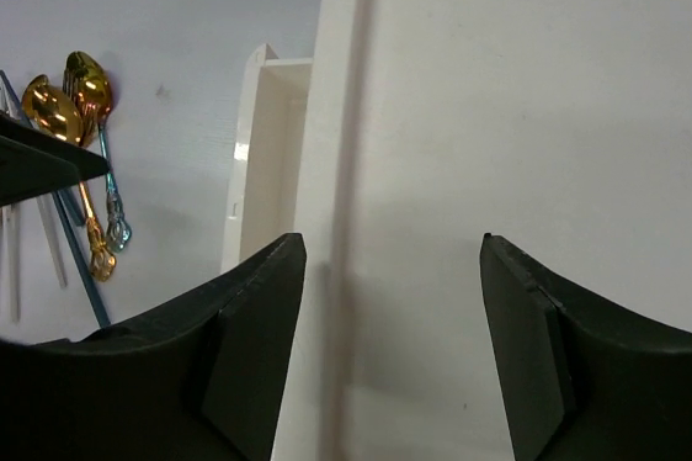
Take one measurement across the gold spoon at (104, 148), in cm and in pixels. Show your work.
Actual size ≈ 18.8 cm
Endpoints: (77, 52), (130, 238)
Apparent size = √((130 − 77)² + (238 − 52)²) = 193 px
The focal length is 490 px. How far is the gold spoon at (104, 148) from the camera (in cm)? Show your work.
Depth = focal length × actual size ÷ apparent size = 490 × 18.8 ÷ 193 = 47.7 cm
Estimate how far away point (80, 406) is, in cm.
5.1
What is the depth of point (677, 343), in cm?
6.4
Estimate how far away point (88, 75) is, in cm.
46.4
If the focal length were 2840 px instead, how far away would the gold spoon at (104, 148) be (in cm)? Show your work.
Depth = focal length × actual size ÷ apparent size = 2840 × 18.8 ÷ 193 = 276.6 cm
